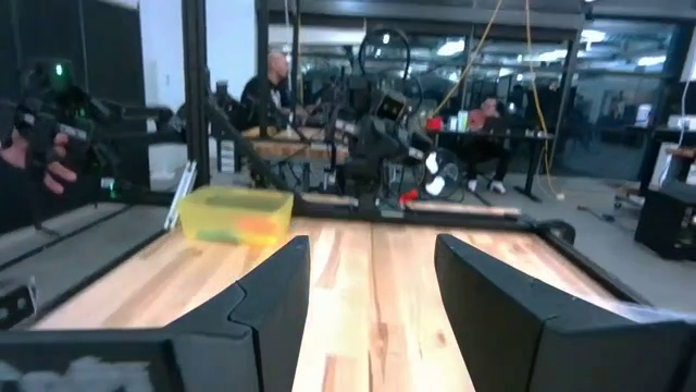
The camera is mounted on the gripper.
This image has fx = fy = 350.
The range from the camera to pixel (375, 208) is 762 mm.
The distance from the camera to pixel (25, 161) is 597 mm.
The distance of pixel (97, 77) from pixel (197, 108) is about 2845 mm.
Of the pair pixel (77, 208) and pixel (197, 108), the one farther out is pixel (77, 208).
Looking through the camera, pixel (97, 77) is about 2848 mm away.
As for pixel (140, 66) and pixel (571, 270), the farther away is pixel (140, 66).
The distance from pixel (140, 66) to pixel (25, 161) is 3191 mm.
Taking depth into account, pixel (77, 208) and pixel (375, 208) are 3187 mm apart.
